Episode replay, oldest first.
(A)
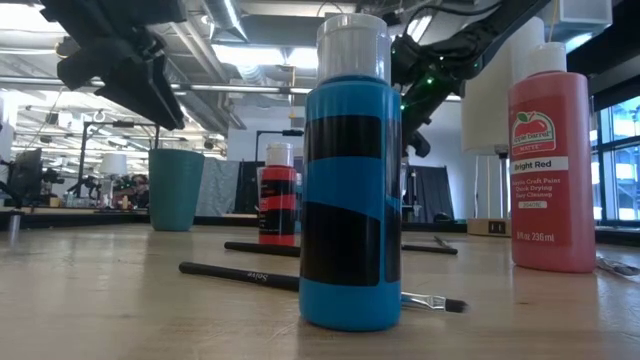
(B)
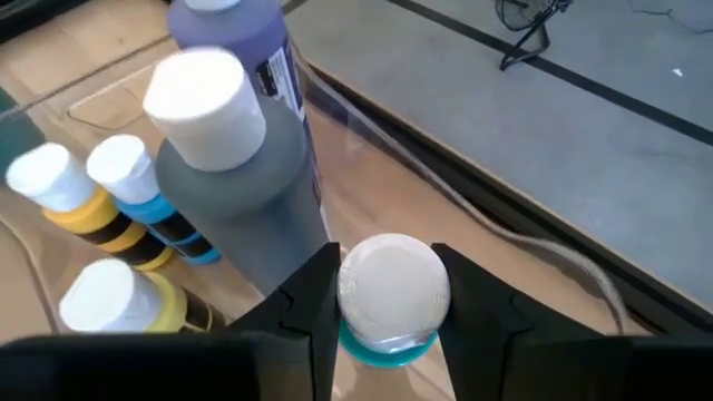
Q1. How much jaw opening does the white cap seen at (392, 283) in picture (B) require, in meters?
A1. 0.026 meters.

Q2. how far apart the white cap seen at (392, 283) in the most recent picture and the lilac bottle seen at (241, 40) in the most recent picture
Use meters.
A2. 0.119 meters.

